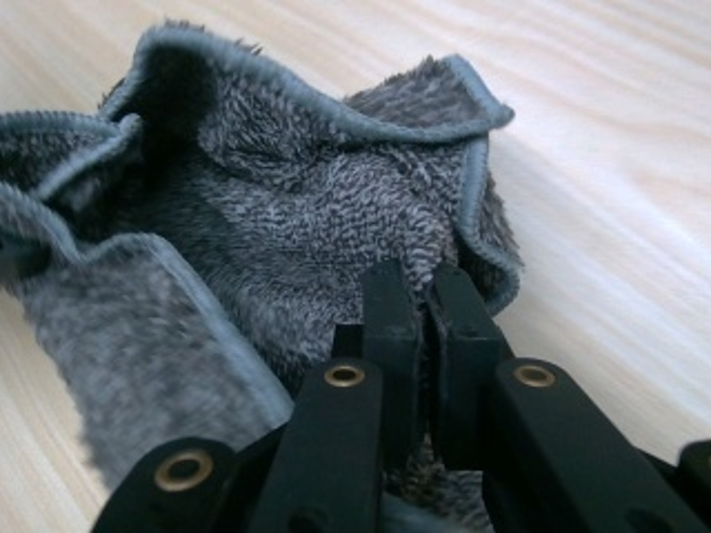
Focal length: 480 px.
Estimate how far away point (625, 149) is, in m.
0.160
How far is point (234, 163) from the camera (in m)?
0.147
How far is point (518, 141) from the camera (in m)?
0.168
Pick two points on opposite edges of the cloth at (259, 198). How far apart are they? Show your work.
True span ~ 14.0 cm
Edges: (30, 321), (479, 81)
Apparent span = sqrt((479 - 30)**2 + (321 - 81)**2) = 509 px
